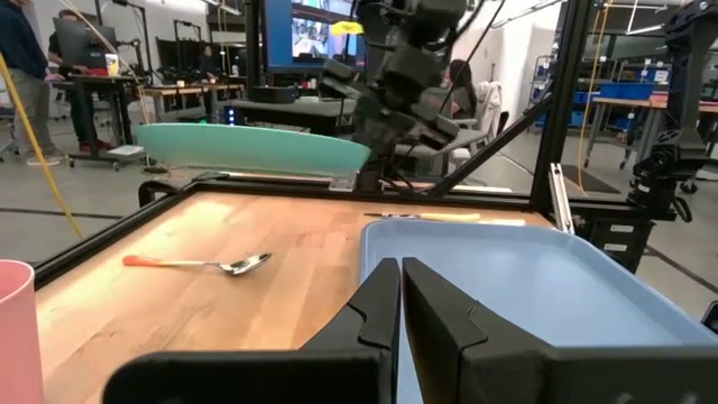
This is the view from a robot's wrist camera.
Input: Using depth, how far is the surface at (570, 71) from the surface at (427, 111)? Round it.
Output: 43 cm.
Input: From the camera's point of view, is the surface at (570, 71) or the surface at (579, 235) farther away?
Output: The surface at (579, 235).
Input: Calculate the distance from the surface at (312, 205) to the surface at (150, 245). Round it.
Output: 30 cm.
Input: What's the depth of the surface at (312, 205) in this frame? Round it.
Output: 75 cm.
